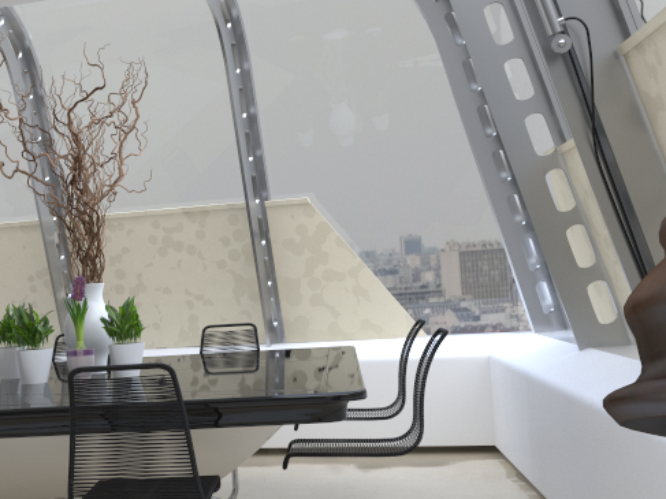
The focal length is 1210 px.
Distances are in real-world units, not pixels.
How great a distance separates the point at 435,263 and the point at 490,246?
1.24ft

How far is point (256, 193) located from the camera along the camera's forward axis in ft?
27.3

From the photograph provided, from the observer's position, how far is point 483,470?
7.06 m

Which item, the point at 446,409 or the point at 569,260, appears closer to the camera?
the point at 569,260

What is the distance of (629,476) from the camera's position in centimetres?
408

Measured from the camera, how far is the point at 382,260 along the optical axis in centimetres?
832

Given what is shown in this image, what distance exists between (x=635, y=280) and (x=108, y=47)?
4771 mm

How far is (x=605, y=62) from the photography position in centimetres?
458

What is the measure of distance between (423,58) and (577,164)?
2240 millimetres

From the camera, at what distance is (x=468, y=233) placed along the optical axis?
8.14 meters

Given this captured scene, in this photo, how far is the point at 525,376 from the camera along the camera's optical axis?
6.24 m

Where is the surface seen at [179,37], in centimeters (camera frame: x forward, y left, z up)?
(817, 104, 143)

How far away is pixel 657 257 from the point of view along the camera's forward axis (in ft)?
14.9

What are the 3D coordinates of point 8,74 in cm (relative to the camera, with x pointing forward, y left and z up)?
(820, 223, 121)

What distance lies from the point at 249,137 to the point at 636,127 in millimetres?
4024

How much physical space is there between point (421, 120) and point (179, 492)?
4.44 metres

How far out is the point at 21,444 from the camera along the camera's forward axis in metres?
4.46

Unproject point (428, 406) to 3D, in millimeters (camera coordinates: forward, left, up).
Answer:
(7808, -604, -1003)

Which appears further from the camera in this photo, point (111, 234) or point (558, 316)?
point (111, 234)

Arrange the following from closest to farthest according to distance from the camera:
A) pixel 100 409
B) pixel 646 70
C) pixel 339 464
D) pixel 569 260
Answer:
pixel 100 409
pixel 646 70
pixel 569 260
pixel 339 464

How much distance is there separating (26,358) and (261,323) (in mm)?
3426

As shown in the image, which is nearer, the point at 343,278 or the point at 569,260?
the point at 569,260

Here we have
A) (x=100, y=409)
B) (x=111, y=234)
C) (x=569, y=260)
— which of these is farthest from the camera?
(x=111, y=234)
